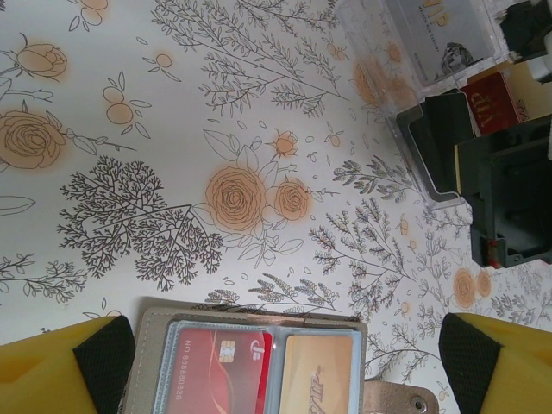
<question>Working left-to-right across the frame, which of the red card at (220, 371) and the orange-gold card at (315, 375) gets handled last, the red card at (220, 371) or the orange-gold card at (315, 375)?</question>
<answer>the orange-gold card</answer>
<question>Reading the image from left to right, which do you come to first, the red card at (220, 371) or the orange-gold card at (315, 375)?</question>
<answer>the red card</answer>
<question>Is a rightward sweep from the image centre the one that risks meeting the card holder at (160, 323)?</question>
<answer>no</answer>
